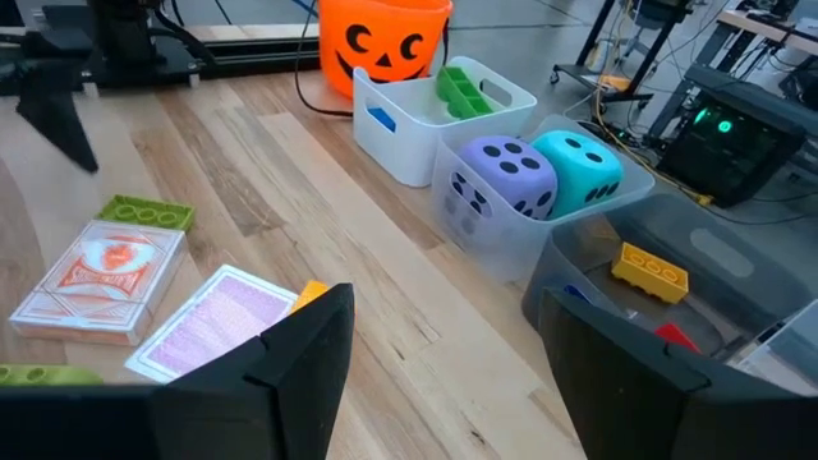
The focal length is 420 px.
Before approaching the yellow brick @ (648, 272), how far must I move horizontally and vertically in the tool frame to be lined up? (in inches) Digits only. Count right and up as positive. 8.4, -4.6
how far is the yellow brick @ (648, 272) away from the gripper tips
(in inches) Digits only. 13.9
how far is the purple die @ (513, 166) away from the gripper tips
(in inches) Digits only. 10.8
